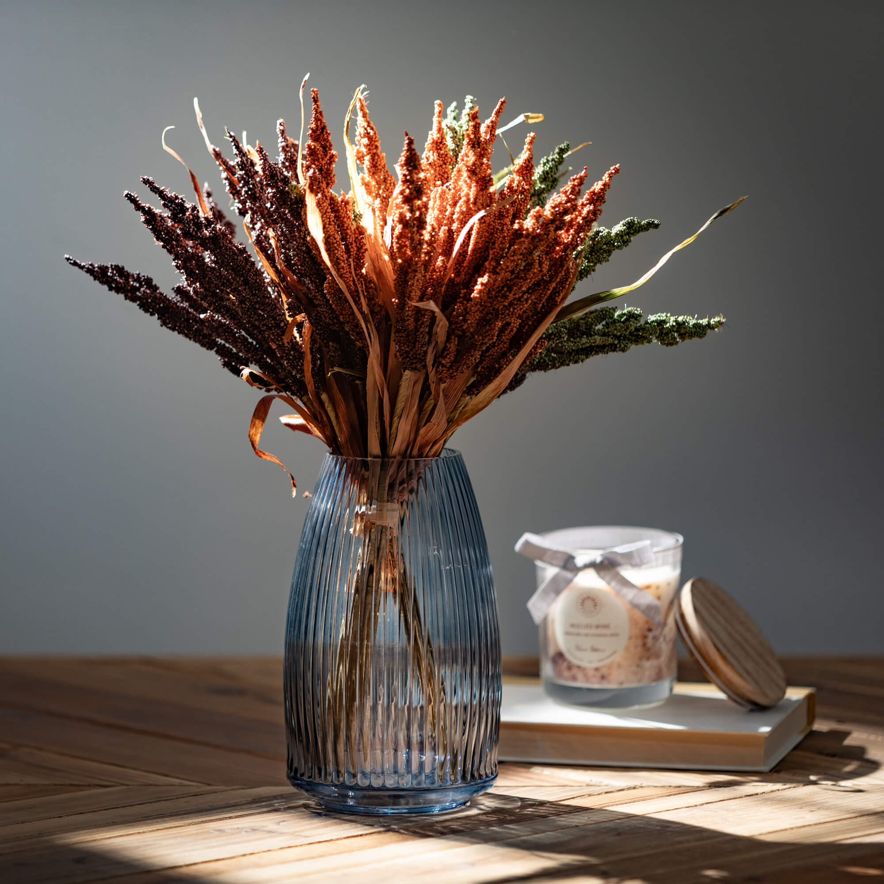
What's the depth of the ribbed blue glass vase seen at (x=393, y=640) in this frame? Give it in meters. Answer: 1.008
Tell me how far into the scene the gray ribbon bow seen at (x=600, y=568) sits, measured from the camera. Give it in meters. Answer: 1.181
Measure how much further back the wooden lid seen at (x=728, y=645) is relative to the dried flower arrangement seen at (x=390, y=279). Give it in meters. Answer: 0.206
distance from camera to the white book seen at (x=652, y=729)? Give it in meters. Answer: 1.153
Which is nearer in depth, the candle jar seen at (x=611, y=625) or pixel (x=723, y=132)? Answer: candle jar seen at (x=611, y=625)
What's the depth to pixel (x=411, y=66)? Give it in meters. Answer: 1.577
Any idea how far the wooden lid seen at (x=728, y=645) is from the gray ribbon bow seen at (x=600, y=568)? Give it in meters. Answer: 0.112
